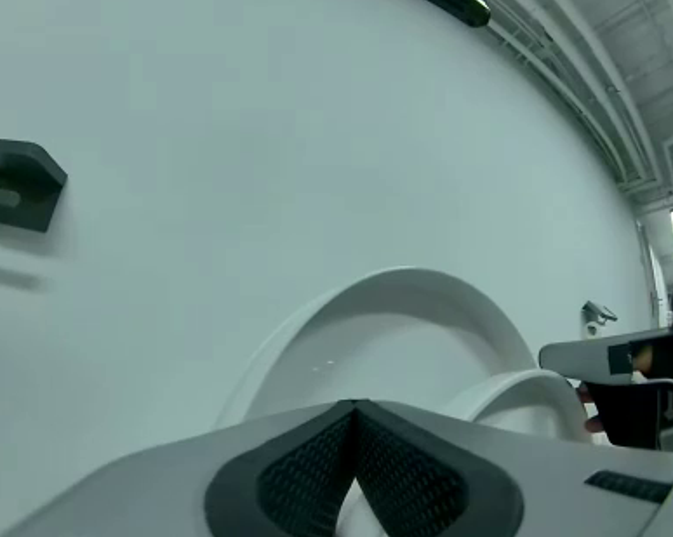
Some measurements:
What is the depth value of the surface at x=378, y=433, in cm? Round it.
8 cm
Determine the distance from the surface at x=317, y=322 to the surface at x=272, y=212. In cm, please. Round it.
27 cm
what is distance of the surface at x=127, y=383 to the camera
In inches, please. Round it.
10 in
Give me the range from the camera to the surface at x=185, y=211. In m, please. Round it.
0.34 m
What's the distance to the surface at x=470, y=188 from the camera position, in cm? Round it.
63 cm
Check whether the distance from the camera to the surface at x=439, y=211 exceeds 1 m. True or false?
False
